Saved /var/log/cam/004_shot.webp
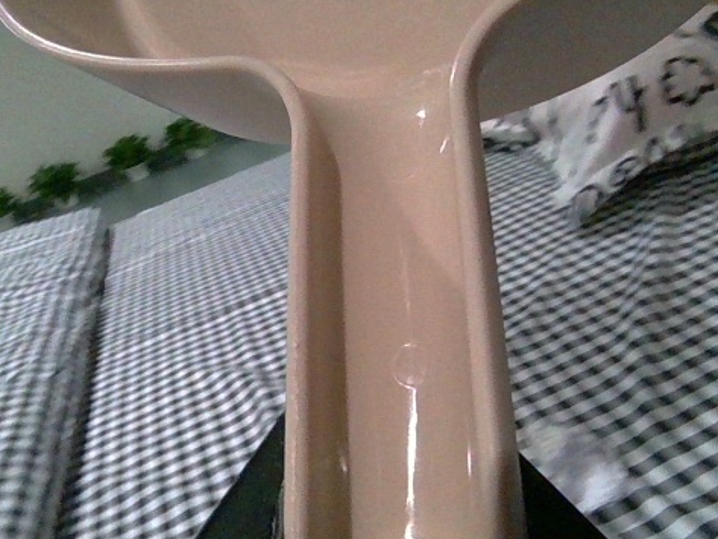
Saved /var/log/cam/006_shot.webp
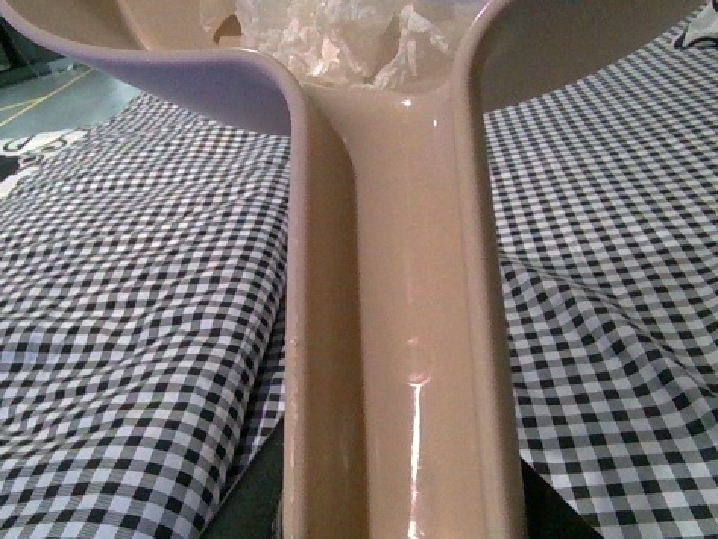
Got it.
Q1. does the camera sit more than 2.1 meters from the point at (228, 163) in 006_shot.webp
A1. No

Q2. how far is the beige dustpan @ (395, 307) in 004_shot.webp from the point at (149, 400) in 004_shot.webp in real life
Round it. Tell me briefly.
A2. Best guess: 0.70 meters.

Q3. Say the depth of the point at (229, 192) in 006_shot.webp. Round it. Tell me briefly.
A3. Somewhere near 0.79 meters.

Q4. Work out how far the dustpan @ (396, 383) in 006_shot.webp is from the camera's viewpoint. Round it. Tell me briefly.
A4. Approximately 0.09 meters.

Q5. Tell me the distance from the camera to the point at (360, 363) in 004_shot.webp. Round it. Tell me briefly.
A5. Depth: 0.09 meters.

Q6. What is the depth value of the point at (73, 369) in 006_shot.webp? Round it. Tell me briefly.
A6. Approximately 0.53 meters.

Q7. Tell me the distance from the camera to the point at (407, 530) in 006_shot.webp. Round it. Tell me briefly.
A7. About 0.08 meters.

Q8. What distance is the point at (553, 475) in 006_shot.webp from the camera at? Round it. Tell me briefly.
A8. Close to 0.41 meters.

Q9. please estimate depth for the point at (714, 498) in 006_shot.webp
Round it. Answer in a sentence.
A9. It's about 0.37 meters away.

